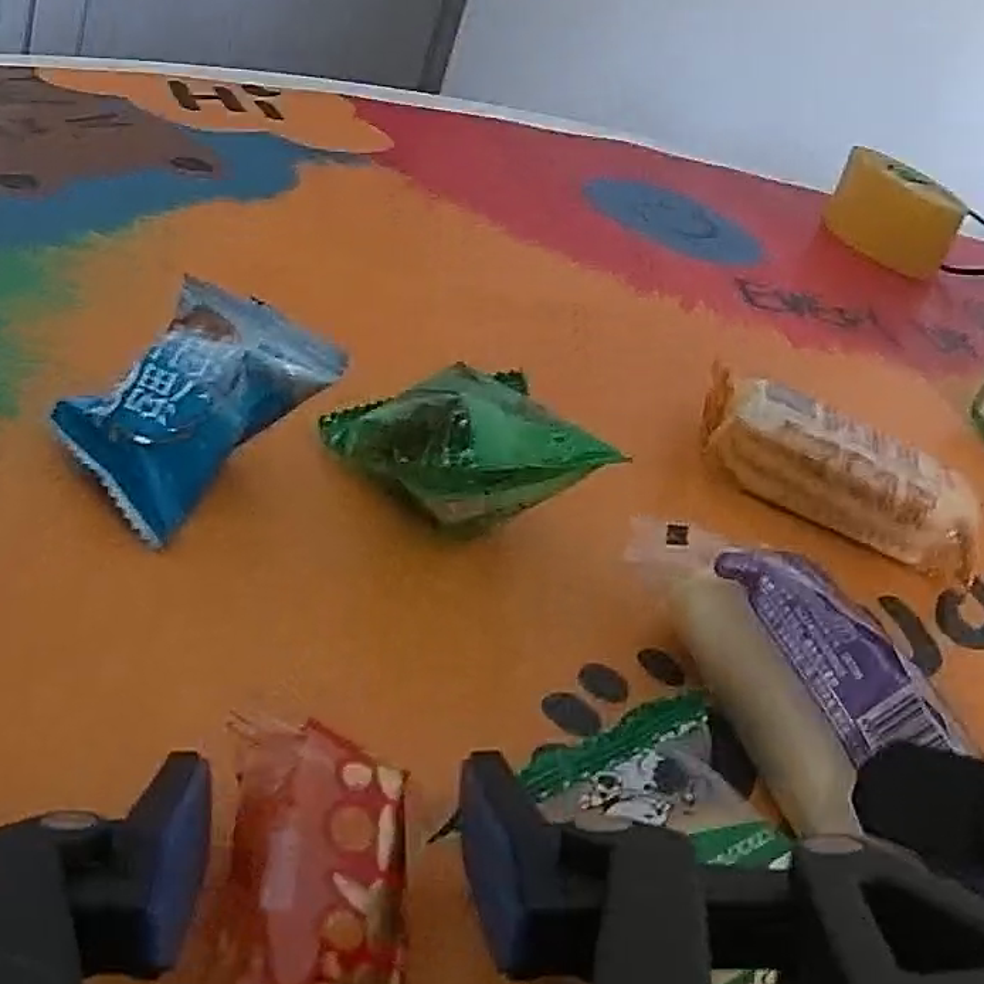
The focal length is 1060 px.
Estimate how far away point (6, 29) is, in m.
1.63
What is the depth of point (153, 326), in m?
0.29
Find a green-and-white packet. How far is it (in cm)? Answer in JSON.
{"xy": [640, 784], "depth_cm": 17.2}
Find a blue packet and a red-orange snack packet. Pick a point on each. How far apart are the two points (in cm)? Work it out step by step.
Blue packet: at (185, 409), depth: about 21.8 cm
Red-orange snack packet: at (315, 893), depth: about 12.8 cm
Difference in the image plane: about 7.7 cm
Depth difference = 21.8 - 12.8 = 9.0 cm
Distance = sqrt(difference in the image plane^2 + depth difference^2) = sqrt(7.7^2 + 9.0^2) = 11.8 cm
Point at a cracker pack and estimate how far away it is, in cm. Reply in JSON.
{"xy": [837, 465], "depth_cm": 27.4}
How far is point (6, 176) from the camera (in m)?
0.35
